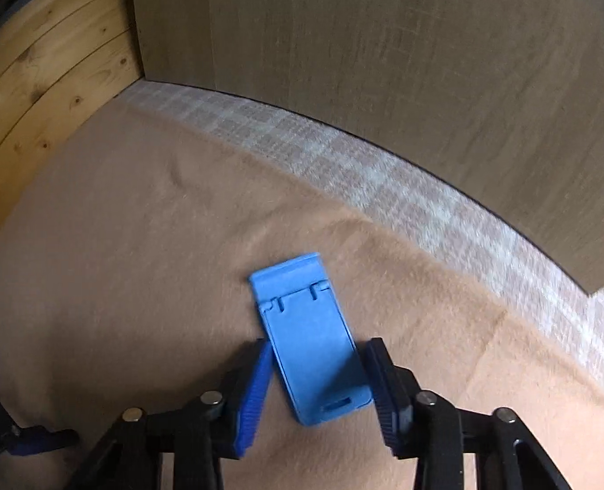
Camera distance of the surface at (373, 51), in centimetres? Approximately 15.0 cm.
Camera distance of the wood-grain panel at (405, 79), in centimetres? Approximately 15.2 cm.
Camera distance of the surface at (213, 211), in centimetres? Approximately 16.9 cm.
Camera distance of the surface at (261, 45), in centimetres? Approximately 19.4 cm.
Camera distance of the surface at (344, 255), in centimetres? Approximately 14.8 cm.
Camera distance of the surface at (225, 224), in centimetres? Approximately 16.4 cm.
